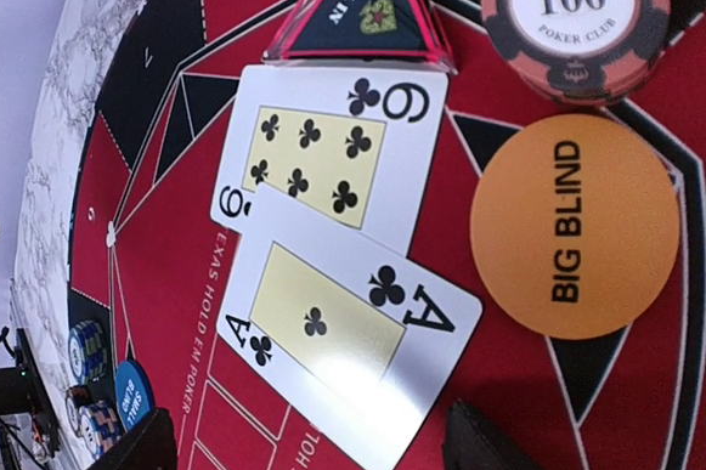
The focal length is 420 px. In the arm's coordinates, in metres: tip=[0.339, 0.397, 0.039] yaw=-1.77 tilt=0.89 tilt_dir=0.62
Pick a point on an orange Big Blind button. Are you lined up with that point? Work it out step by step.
Orange Big Blind button: at (575, 209)
Spot straight below the gripper: (368, 404)
Offset right in the image ~ 0.057 m
Offset up in the image ~ 0.051 m
Image right, in the arm's axes = (cos(yaw), sin(yaw)) = (cos(-1.77), sin(-1.77)) = (-0.198, -0.980)
Image up, in the arm's axes = (-sin(yaw), cos(yaw)) = (0.980, -0.198)
Move = offset right * image right + offset up * image up = 0.057 * (-0.198, -0.980) + 0.051 * (0.980, -0.198) = (0.039, -0.066) m
New position = tip + move = (0.339, 0.397) + (0.039, -0.066) = (0.378, 0.331) m
Distance to move = sqrt(0.039**2 + (-0.066)**2) = 0.077 m
Lined up (within 0.02 m)? 0.077 >= 0.02, so no
